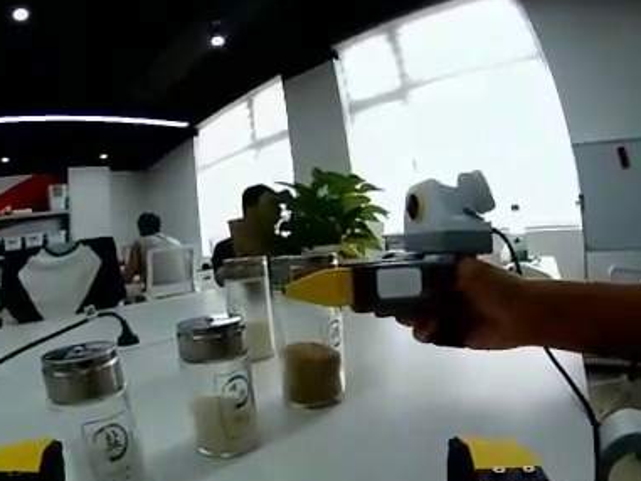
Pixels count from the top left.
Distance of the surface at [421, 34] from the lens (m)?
2.40
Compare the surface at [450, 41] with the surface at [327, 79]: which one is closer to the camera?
surface at [450, 41]
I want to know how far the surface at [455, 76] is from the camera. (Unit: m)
2.29
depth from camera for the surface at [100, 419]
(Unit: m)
0.13
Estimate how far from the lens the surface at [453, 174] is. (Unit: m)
2.38
